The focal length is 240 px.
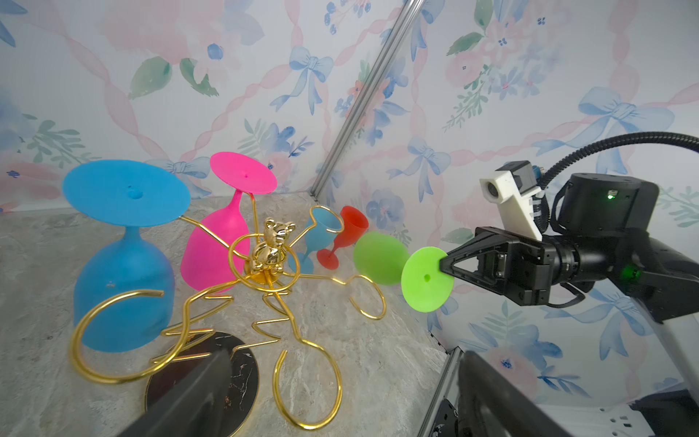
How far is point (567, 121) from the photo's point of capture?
548 millimetres

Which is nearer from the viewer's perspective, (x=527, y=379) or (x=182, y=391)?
(x=182, y=391)

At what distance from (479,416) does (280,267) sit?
18.1 cm

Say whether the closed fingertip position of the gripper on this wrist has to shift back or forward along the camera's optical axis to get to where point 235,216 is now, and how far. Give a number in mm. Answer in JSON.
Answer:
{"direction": "forward", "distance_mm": 219}

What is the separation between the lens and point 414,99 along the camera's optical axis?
0.75 meters

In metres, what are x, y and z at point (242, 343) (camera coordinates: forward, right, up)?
(0.432, -0.180, -0.199)

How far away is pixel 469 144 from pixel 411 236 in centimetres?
30.7

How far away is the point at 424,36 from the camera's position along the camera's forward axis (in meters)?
0.71

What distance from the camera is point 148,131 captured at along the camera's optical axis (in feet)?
1.60

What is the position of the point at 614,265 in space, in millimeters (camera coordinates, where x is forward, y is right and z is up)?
(283, 313, -46)

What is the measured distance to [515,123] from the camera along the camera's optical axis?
60.7cm

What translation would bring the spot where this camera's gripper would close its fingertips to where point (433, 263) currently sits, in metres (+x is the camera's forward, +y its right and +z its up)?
(0.200, 0.107, 0.004)

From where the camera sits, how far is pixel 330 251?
767 millimetres

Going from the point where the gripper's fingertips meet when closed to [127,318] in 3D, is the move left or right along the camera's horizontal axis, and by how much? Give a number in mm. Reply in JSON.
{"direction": "left", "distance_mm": 203}

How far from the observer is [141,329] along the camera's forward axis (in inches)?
9.64

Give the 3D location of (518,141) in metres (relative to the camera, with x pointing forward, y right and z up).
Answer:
(0.606, 0.431, 0.189)

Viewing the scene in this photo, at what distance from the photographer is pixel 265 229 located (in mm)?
211

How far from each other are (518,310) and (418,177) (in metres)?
0.44

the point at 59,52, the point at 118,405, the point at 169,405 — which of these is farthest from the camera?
the point at 59,52

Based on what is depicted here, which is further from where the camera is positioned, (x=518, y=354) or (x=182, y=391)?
(x=518, y=354)

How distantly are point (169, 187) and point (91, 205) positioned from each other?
0.178ft

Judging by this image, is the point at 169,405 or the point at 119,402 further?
the point at 119,402

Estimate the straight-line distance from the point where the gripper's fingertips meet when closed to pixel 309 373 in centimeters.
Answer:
44.8

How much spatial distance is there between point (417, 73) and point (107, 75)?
71.9cm

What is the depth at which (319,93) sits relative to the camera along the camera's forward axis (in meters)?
0.71

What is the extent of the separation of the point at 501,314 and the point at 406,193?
42.6 centimetres

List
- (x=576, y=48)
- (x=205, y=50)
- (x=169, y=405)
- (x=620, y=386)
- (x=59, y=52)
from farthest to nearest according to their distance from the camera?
1. (x=620, y=386)
2. (x=576, y=48)
3. (x=205, y=50)
4. (x=59, y=52)
5. (x=169, y=405)
